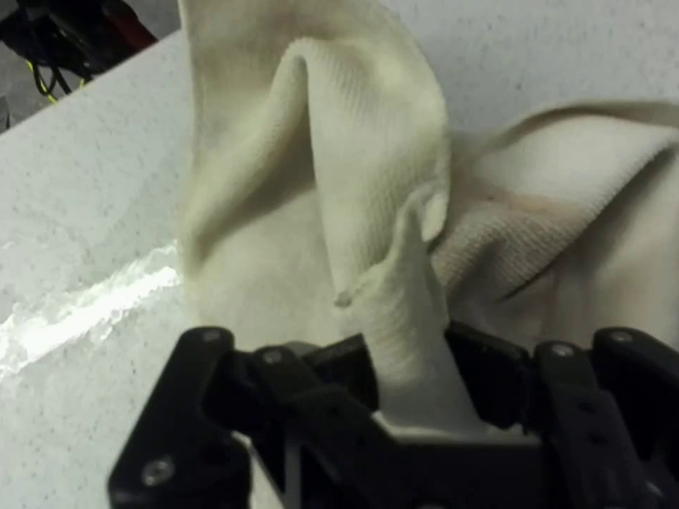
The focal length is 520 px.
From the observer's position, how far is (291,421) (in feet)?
0.324

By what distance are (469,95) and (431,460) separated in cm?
17.8

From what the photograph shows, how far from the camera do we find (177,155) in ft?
0.823

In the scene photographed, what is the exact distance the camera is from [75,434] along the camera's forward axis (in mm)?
242

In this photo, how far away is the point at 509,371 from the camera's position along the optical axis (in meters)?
0.126

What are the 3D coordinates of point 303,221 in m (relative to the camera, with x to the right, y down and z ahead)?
(-0.016, -0.014, 0.223)

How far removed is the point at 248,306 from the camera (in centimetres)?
22.5

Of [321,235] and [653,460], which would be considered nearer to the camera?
[653,460]

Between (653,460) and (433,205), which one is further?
(433,205)

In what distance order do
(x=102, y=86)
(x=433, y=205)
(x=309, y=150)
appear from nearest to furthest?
1. (x=433, y=205)
2. (x=309, y=150)
3. (x=102, y=86)

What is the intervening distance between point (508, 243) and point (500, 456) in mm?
92

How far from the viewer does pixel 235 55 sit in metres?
0.206

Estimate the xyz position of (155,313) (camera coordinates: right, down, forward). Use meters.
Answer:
(-0.088, 0.028, 0.242)

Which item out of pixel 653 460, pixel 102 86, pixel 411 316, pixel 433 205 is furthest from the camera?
pixel 102 86

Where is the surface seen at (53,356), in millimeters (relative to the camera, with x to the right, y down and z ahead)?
(-144, 51, 251)

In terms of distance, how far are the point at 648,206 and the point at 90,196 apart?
0.243 metres

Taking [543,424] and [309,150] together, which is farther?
[309,150]

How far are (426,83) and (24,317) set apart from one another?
0.746 ft

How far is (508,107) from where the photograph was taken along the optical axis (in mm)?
222

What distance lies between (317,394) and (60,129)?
24.0 centimetres

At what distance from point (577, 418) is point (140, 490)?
74 mm

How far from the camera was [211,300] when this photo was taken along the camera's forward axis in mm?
230

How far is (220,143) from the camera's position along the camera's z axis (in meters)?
0.221
